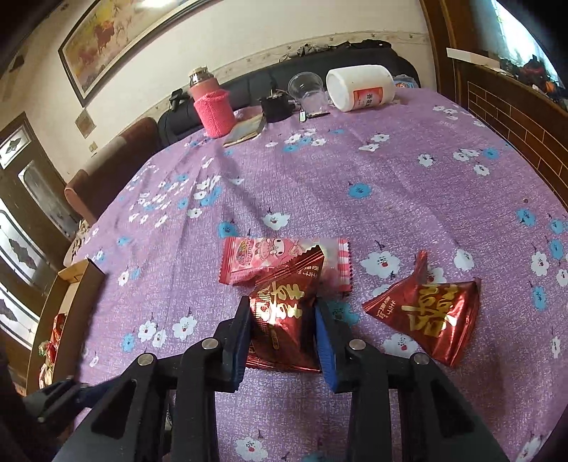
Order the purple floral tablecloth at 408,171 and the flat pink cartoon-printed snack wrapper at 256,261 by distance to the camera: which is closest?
The flat pink cartoon-printed snack wrapper.
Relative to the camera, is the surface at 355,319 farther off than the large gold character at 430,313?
Yes.
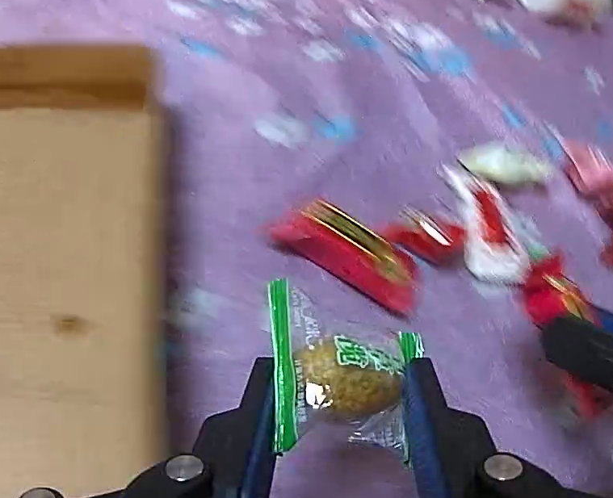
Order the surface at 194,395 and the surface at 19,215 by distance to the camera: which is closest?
The surface at 194,395.
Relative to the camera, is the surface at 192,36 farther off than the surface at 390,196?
Yes.
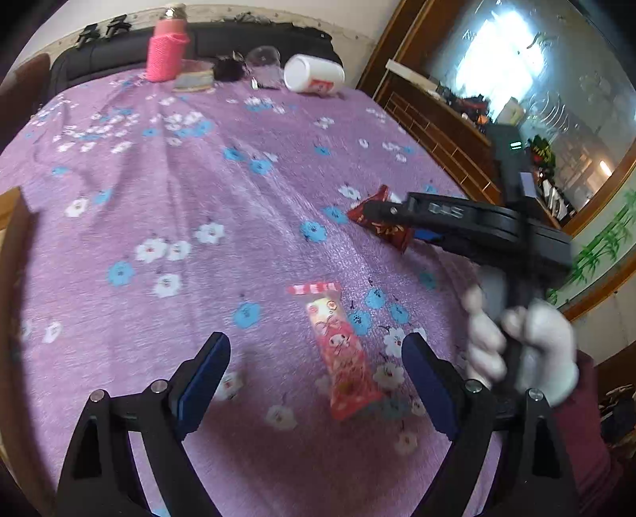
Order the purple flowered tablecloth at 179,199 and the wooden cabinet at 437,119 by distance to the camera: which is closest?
The purple flowered tablecloth.
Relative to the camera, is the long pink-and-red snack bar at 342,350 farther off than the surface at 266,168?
No.
